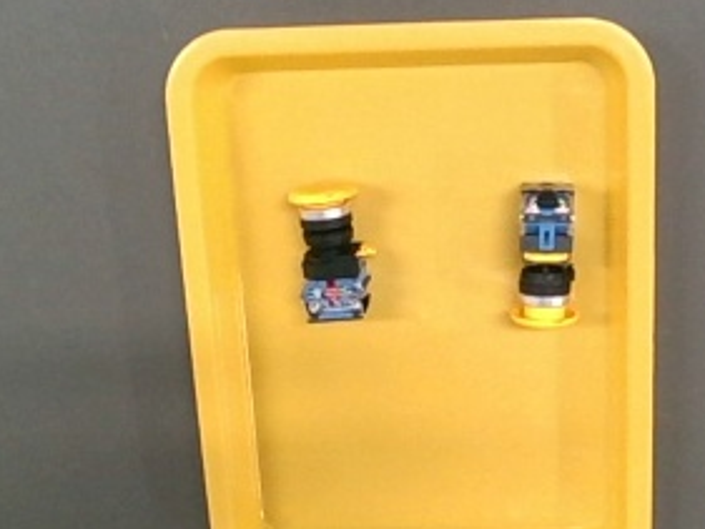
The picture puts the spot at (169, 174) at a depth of 58.8 cm.
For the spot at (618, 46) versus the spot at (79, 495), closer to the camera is the spot at (618, 46).
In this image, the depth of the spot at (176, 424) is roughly 62.3 cm.
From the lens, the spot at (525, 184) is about 54.9 cm away.
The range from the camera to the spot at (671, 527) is 58.4 cm.
